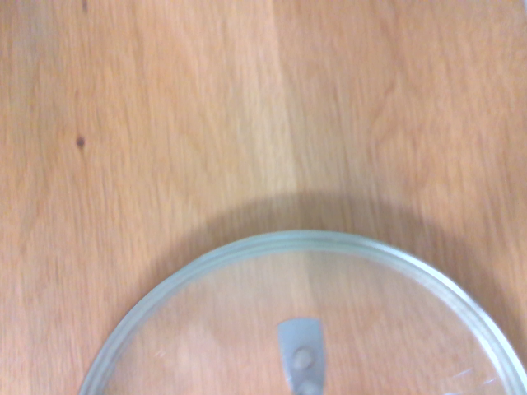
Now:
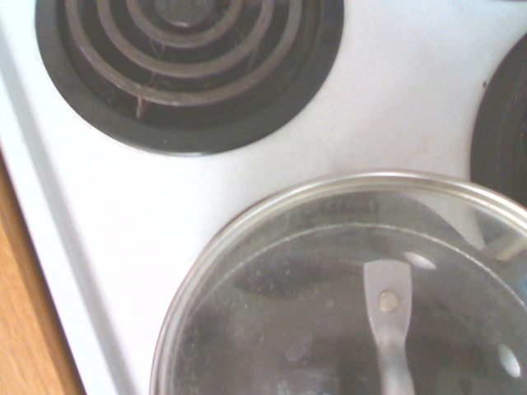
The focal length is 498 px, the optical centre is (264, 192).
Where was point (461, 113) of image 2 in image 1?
out of view
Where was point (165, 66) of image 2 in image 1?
out of view
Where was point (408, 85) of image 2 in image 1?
out of view
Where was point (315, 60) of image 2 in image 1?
out of view
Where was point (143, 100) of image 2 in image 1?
out of view
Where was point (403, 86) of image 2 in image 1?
out of view
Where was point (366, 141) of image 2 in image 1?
out of view
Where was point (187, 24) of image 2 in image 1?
out of view
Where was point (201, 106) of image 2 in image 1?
out of view
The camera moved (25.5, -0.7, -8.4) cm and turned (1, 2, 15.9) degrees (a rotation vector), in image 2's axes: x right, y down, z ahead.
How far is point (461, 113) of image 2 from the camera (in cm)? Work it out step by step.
Same point in image 1: out of view, so can't triangulate
Estimated depth ~ 30.0 cm
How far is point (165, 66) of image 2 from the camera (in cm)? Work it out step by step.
Same point in image 1: out of view, so can't triangulate
Estimated depth ~ 28.6 cm
